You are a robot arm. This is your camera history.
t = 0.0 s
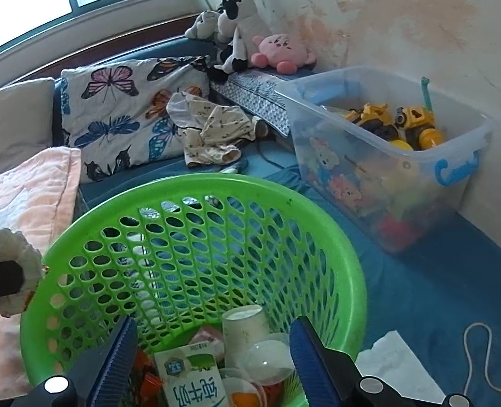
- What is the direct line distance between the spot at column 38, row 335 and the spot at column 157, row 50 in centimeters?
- About 128.1cm.
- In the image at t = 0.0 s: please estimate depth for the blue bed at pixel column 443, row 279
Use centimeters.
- About 53.3cm.
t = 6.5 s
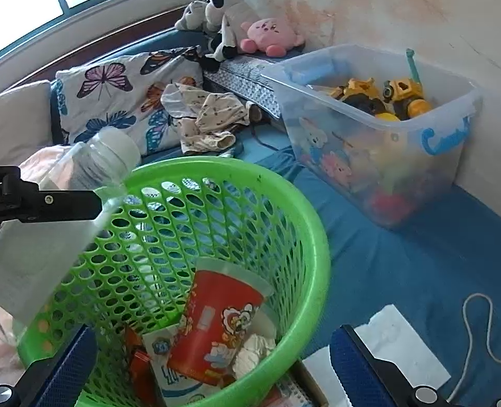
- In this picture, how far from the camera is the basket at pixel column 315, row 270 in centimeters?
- About 21.7cm.
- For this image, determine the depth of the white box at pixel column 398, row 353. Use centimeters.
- About 41.6cm.
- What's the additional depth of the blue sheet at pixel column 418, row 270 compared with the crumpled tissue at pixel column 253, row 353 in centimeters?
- About 22.7cm.
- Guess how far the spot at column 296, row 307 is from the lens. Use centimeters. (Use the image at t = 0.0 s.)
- About 33.1cm.
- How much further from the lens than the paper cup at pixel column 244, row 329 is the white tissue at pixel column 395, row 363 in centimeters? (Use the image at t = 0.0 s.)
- About 6.3cm.
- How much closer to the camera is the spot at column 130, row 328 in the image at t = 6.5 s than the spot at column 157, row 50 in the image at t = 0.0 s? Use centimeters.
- 84.9cm.
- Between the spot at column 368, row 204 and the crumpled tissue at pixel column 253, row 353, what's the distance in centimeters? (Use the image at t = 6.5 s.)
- About 43.1cm.
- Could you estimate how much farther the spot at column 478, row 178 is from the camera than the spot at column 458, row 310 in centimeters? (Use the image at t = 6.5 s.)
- About 16.1cm.
